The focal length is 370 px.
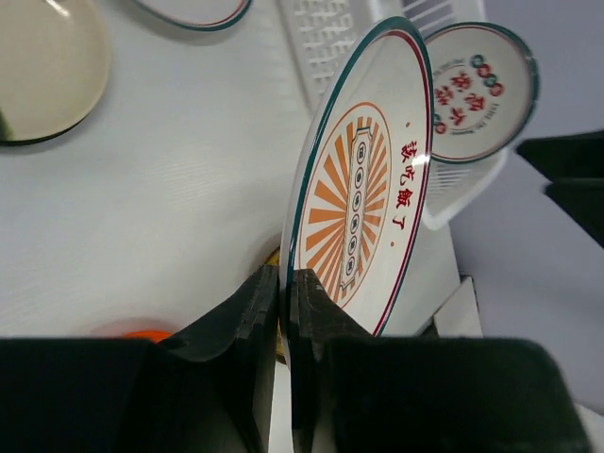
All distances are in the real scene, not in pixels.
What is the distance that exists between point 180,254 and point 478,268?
66.8 centimetres

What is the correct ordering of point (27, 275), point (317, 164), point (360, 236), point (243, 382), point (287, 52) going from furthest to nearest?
point (287, 52) > point (27, 275) > point (360, 236) > point (317, 164) > point (243, 382)

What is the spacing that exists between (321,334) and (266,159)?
0.368 meters

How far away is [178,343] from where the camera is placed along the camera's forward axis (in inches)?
2.80

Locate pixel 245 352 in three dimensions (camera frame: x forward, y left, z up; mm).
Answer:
(73, 10, -24)

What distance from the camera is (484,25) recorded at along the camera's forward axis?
48.0cm

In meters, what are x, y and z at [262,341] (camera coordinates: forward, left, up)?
(0.095, 0.009, -0.028)

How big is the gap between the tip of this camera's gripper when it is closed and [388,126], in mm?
110

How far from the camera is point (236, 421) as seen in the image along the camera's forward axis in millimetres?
65

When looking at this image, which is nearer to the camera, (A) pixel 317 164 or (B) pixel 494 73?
(A) pixel 317 164

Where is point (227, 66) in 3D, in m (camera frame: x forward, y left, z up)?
(0.396, 0.076, 0.179)

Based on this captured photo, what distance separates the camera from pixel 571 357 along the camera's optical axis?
722 millimetres

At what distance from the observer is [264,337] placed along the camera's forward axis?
0.099 m

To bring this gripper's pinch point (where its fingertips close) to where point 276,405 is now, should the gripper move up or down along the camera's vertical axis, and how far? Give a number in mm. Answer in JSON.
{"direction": "down", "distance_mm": 182}

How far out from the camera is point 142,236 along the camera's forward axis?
1.071 ft

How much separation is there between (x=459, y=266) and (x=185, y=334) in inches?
32.87

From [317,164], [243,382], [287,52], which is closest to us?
[243,382]

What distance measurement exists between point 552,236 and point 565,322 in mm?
177

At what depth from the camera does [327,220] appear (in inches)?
7.09

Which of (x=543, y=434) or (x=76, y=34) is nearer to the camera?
(x=543, y=434)

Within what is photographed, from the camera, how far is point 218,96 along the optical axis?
1.270 ft

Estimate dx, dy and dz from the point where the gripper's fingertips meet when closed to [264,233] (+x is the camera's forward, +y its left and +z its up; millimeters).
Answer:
(272, 33, 16)

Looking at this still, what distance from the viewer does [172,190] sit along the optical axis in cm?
34.7

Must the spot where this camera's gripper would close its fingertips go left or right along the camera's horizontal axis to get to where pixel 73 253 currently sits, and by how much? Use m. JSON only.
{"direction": "left", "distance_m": 0.173}

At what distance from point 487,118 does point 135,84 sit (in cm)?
46.3

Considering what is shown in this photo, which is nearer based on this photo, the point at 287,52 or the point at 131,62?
the point at 131,62

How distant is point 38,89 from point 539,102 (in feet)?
2.328
